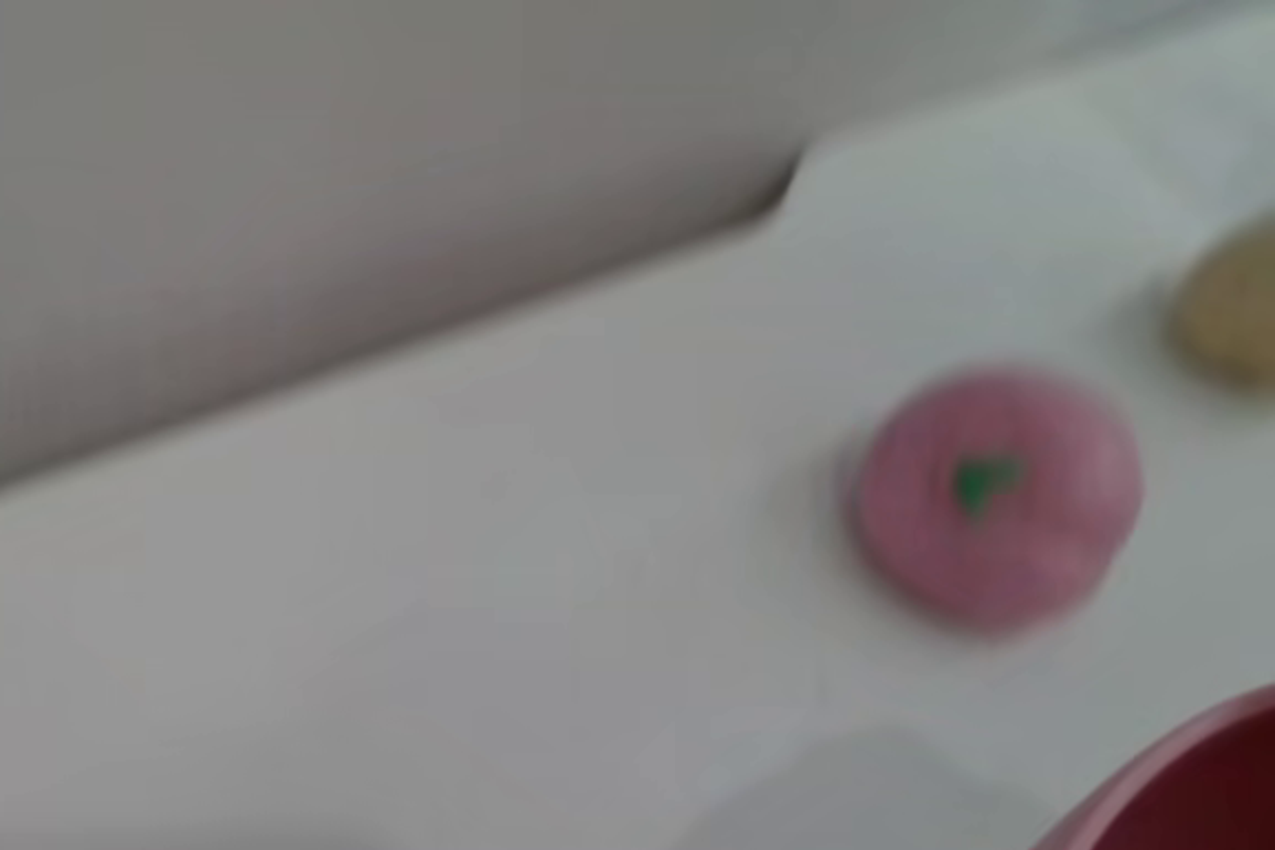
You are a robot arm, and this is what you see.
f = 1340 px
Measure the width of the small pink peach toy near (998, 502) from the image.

roughly 0.061 m

